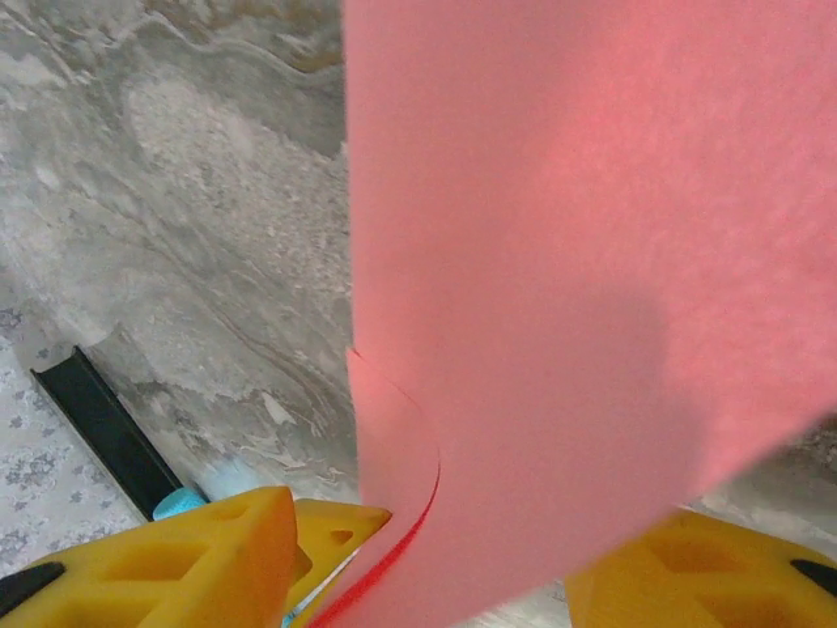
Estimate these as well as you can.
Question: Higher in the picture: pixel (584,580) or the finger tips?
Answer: The finger tips

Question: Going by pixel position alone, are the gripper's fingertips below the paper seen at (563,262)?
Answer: Yes

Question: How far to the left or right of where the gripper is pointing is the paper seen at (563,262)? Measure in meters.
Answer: 0.024 right

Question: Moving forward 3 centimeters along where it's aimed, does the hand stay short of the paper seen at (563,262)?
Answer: No

